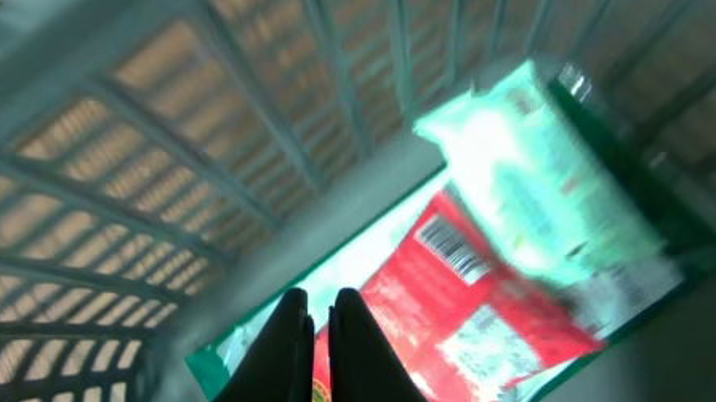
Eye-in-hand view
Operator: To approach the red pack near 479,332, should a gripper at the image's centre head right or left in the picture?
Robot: Right
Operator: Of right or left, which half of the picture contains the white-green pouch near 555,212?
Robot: Right
